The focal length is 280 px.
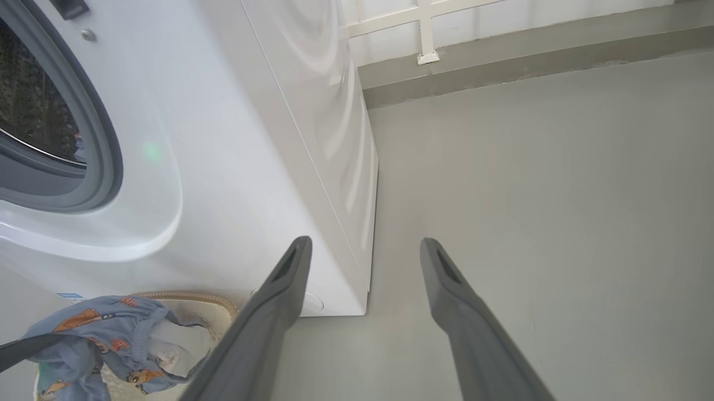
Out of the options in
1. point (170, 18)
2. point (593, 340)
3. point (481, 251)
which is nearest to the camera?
point (170, 18)

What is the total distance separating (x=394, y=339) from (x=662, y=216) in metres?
0.449

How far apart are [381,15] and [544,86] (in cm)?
51.9

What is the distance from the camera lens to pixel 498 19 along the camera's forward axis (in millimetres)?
868

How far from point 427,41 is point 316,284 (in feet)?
2.633

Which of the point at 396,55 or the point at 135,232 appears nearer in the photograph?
the point at 135,232

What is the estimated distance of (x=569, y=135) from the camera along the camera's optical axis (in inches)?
22.94

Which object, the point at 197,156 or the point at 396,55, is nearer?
the point at 197,156

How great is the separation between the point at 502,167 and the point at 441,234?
21.9 centimetres

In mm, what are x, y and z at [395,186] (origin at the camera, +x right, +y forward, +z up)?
(87, 612, 28)

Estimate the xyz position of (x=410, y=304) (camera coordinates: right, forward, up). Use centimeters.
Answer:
(8.1, 41.0, -15.9)

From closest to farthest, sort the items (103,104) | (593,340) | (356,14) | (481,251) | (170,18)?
1. (170,18)
2. (103,104)
3. (593,340)
4. (481,251)
5. (356,14)

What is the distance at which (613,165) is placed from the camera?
0.492m

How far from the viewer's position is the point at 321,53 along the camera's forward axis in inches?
12.68

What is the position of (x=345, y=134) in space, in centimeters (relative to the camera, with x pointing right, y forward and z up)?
(-1.6, 39.3, 9.3)

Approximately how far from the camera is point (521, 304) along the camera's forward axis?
366 mm

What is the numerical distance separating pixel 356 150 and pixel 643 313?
0.438 meters

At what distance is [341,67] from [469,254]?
0.356 meters

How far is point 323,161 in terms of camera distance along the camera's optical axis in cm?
29.5

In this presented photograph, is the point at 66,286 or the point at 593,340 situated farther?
the point at 66,286

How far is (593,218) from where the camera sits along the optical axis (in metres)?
0.427

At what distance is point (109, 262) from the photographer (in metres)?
0.357

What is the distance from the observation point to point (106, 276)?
1.279ft
